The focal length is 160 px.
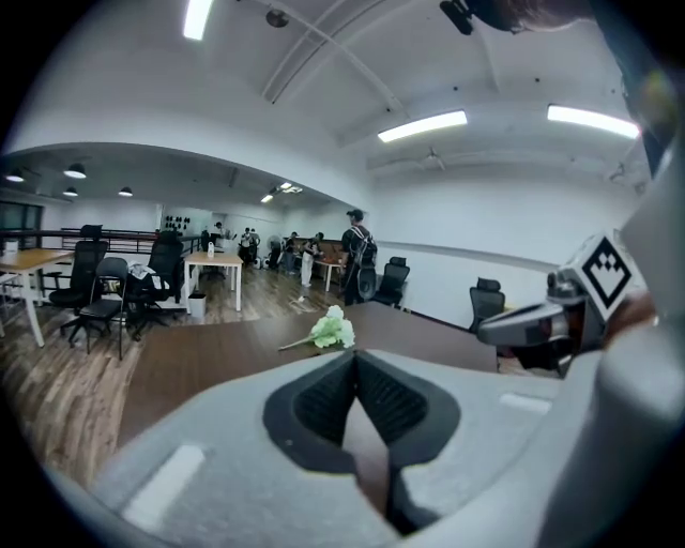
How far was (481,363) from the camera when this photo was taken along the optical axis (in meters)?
0.48

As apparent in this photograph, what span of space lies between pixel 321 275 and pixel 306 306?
2.59m

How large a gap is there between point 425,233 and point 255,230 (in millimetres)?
5379

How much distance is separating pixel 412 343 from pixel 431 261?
2.86m

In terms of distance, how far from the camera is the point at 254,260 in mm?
5255

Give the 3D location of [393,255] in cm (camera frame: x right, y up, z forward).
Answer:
(103.5, 37.6, 367.0)

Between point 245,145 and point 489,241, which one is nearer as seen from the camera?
point 245,145

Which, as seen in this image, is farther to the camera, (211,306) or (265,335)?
(211,306)

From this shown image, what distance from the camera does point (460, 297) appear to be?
8.818ft

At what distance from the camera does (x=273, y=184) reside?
501.8 cm

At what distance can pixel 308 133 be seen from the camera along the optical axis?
2.40 m

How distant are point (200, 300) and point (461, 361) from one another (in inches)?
104.05

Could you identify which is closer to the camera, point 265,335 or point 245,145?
point 265,335

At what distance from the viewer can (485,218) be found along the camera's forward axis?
228.4 centimetres

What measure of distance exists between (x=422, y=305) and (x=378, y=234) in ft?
6.33

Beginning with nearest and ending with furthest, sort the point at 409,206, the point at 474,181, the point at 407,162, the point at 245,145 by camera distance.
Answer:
1. the point at 245,145
2. the point at 474,181
3. the point at 407,162
4. the point at 409,206

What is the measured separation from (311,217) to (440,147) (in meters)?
4.42

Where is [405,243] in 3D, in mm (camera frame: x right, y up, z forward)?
(1235, 614, 3414)

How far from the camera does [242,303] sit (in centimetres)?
242.3

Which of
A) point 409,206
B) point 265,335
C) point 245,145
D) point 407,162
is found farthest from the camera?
point 409,206

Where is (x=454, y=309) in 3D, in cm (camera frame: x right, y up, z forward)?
(203.4, -74.3, 276.0)

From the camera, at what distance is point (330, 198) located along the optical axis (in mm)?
3177

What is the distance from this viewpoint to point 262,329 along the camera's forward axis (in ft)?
1.86
